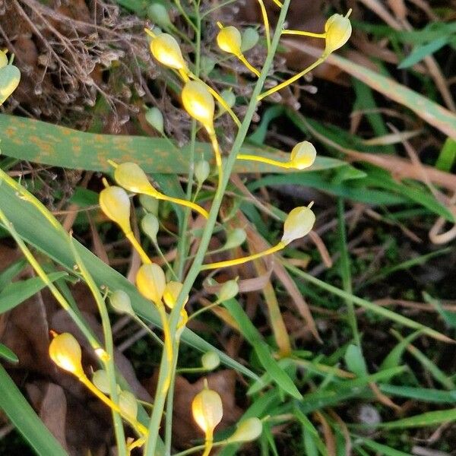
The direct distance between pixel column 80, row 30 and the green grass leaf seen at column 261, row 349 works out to 8 cm.
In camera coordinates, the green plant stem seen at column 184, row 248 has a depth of 19 cm.
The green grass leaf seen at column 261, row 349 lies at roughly 21 cm from the camera.
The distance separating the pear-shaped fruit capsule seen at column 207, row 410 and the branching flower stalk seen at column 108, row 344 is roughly 2 cm.
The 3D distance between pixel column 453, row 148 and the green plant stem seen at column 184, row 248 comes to 8 cm.
